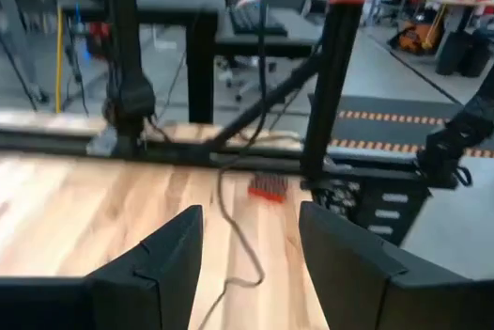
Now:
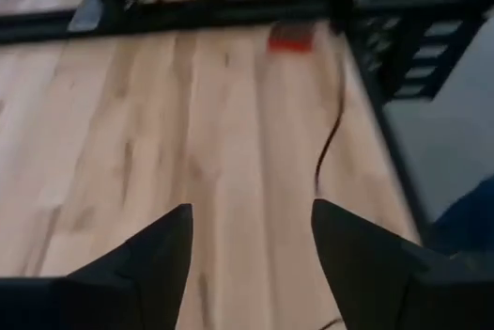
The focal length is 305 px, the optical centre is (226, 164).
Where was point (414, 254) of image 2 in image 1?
on the gripper
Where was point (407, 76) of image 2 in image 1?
[369, 231]
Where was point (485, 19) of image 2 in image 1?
[429, 193]
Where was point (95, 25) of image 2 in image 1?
[108, 151]
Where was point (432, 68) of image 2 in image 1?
[389, 228]
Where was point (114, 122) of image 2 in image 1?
[101, 238]
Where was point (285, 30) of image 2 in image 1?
[264, 180]
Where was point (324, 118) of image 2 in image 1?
[287, 264]
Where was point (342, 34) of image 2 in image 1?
[311, 190]
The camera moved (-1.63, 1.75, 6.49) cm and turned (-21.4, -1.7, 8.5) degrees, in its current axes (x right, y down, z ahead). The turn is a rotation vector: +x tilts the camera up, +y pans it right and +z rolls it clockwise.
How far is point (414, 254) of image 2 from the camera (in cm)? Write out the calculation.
Same point in image 1: it moves with the camera, so can't triangulate
Estimated depth ≈ 6.7 cm
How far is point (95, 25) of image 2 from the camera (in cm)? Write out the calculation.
Same point in image 1: (108, 151)
Lens distortion: small
Without the rotation = (108, 151) rotated by (21.4, 1.7, -8.5) degrees = (100, 50)
Parallax in y = 50 - 25 = 25 px
Pixels from centre = 50 - 164 = -114 px
Depth = (focal length · move down - pixels from centre · move ahead) / parallax = (305 · 1.75 - (-114) · 6.49) / 25 = (533.75 - (-739.86)) / 25 = 1273.61 / 25 = 50.9 cm
